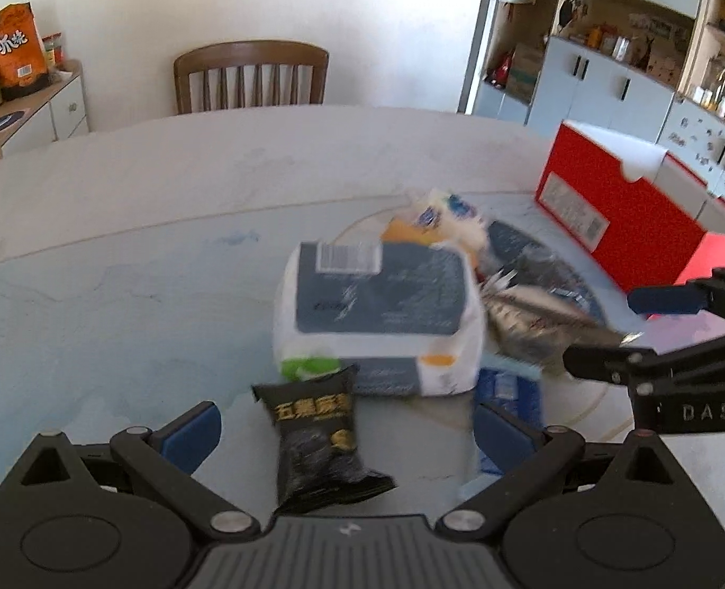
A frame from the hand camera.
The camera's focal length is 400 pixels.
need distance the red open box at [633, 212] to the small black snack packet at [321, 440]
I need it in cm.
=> 35.0 cm
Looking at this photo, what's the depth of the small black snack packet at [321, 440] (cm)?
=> 16.0 cm
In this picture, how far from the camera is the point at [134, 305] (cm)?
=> 24.3 cm
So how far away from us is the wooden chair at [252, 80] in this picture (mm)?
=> 1060 mm
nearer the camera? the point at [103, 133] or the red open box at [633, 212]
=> the red open box at [633, 212]
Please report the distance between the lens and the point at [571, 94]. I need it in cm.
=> 208.3 cm
